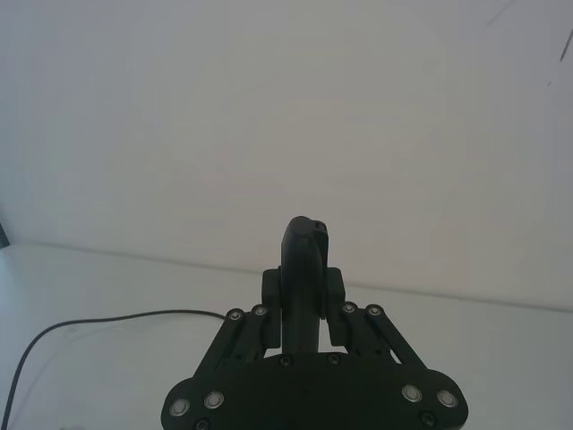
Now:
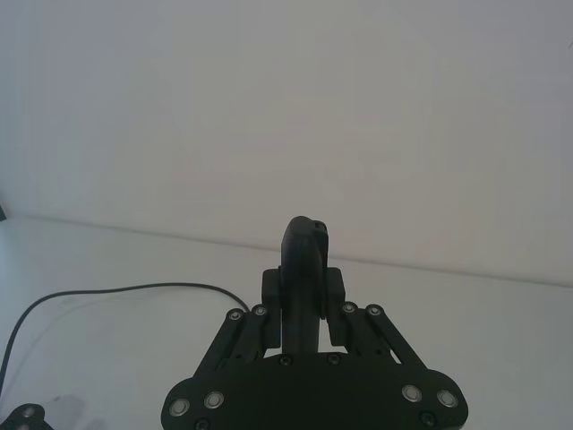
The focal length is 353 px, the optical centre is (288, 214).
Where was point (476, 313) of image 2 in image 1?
[471, 338]
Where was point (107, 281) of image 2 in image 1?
[111, 309]
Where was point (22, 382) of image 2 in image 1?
[28, 415]
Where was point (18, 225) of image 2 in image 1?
[21, 252]
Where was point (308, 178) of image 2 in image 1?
[306, 206]
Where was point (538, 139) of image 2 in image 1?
[524, 169]
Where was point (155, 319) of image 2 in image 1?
[158, 347]
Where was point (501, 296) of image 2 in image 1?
[496, 320]
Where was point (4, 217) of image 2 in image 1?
[7, 242]
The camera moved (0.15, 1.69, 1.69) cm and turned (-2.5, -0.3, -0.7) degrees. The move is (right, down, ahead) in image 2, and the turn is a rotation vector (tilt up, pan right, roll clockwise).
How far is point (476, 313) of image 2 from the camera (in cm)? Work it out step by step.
Match in image 1: (471, 338)
Lens distortion: small
With the camera's turn undone = (471, 338) rotated by (2.5, 0.3, 0.7) degrees = (469, 323)
Shift in y = 323 − 313 = 10 px
Pixels from centre = 323 − 214 = 109 px
Depth = (focal length × move down − pixels from centre × move ahead) ÷ shift = (353 × 1.69 − 109 × 1.69) ÷ 10 = (596.57 − 184.21) ÷ 10 = 412.36 ÷ 10 = 41.2 cm
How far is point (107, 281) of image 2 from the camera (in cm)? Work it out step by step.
Match in image 1: (111, 309)
Lens distortion: small
With the camera's turn undone = (111, 309) rotated by (2.5, 0.3, 0.7) degrees = (114, 290)
Shift in y = 290 − 281 = 9 px, too small to triangulate
Estimated depth ≈ 52.4 cm
